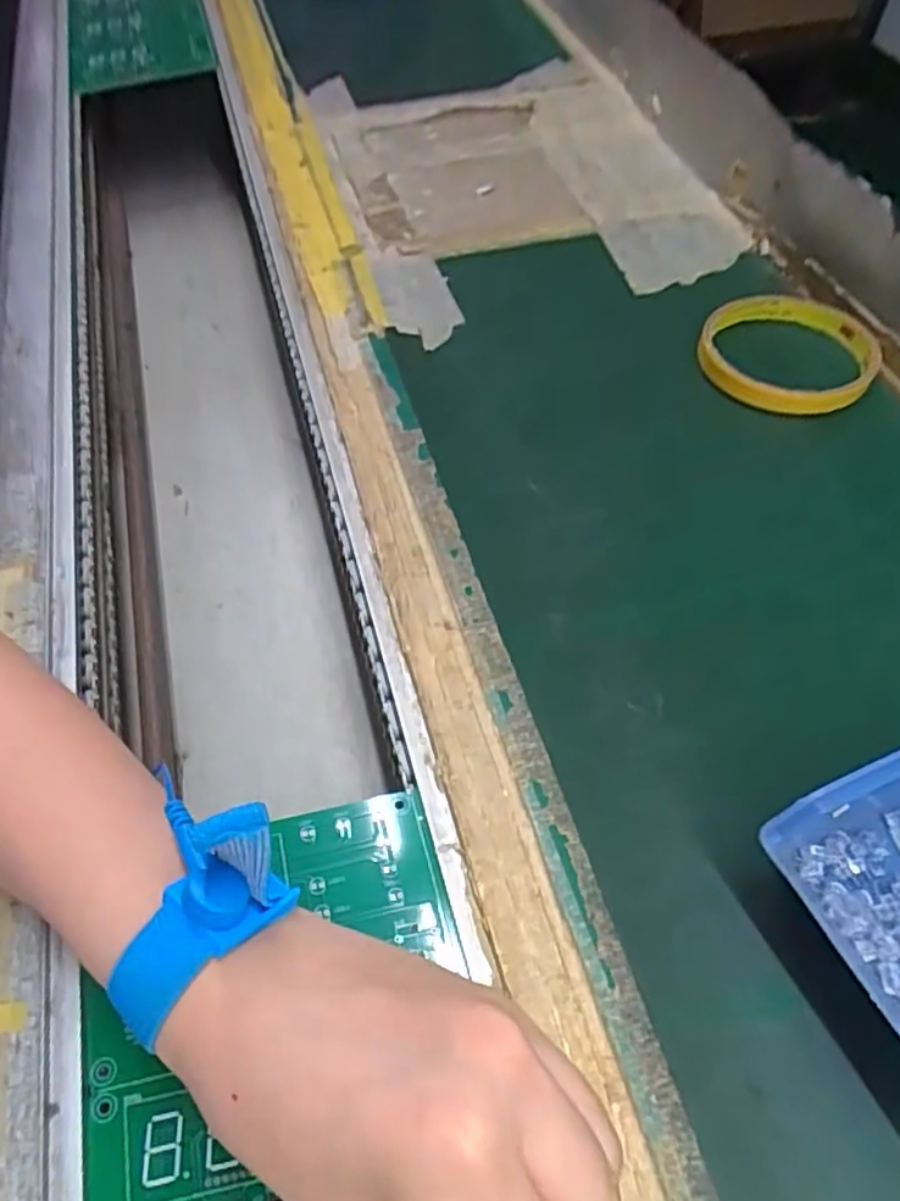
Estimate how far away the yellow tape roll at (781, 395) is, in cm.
39.6
